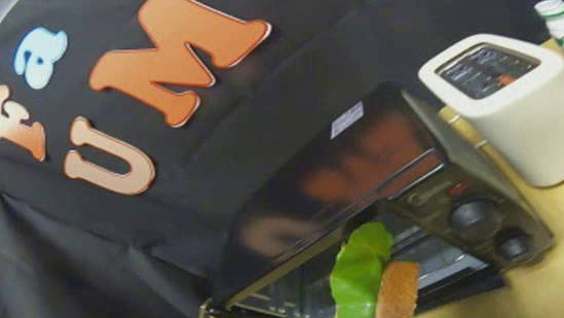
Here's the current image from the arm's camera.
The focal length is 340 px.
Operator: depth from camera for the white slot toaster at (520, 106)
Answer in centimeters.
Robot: 22.7 centimeters.
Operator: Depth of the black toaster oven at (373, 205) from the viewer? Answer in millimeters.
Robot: Somewhere near 217 millimeters.
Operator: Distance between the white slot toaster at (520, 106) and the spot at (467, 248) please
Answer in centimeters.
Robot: I'd say 14.6 centimeters.
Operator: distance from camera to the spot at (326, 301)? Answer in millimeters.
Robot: It's 437 millimeters away.
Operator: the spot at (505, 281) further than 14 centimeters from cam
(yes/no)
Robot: yes
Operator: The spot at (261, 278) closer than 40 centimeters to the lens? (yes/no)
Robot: yes
